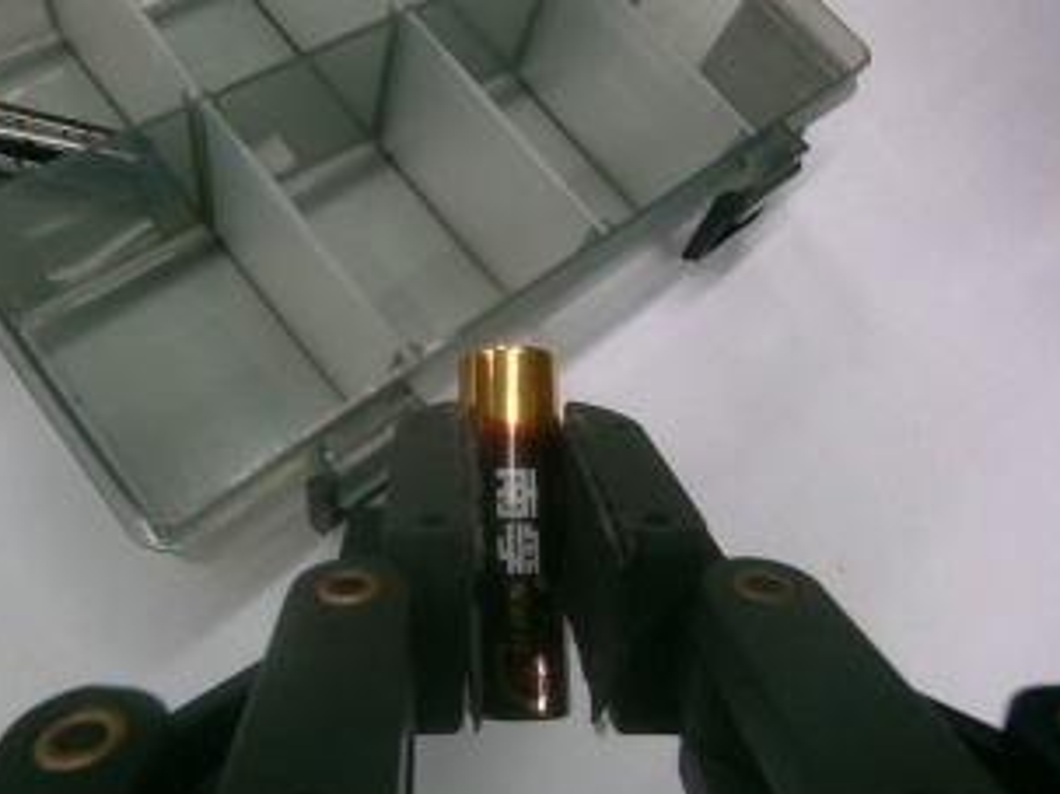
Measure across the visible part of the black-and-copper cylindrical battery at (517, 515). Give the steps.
True size ≈ 4.5 cm
Edges: (506, 347), (531, 717)
Size in pixels = sqrt((531 - 506)^2 + (717 - 347)^2) = 371 px
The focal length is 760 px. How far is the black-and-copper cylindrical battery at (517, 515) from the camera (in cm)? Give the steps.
Distance = focal length * true size / size in pixels = 760 * 4.5 / 371 = 9.2 cm
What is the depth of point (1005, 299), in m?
0.230
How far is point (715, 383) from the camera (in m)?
0.194
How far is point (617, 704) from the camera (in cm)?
7.7
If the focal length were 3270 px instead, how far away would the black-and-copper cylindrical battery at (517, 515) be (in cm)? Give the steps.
Distance = focal length * true size / size in pixels = 3270 * 4.5 / 371 = 39.7 cm
